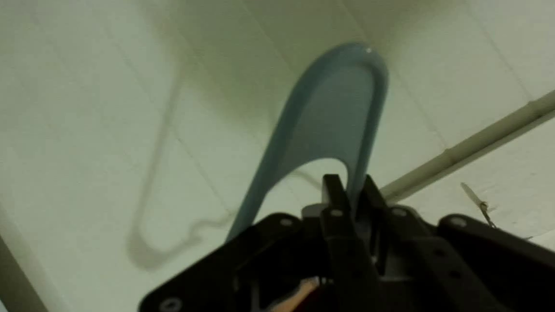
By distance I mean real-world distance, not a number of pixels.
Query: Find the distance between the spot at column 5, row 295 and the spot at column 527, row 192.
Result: About 79.8 centimeters.
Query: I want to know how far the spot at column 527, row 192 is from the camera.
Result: About 32.3 centimeters.
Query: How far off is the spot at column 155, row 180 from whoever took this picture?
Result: About 48.1 centimeters.
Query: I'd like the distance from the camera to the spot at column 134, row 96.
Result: About 46.9 centimeters.
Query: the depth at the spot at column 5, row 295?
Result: About 62.7 centimeters.
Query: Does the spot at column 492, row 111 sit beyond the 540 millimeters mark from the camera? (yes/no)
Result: No.
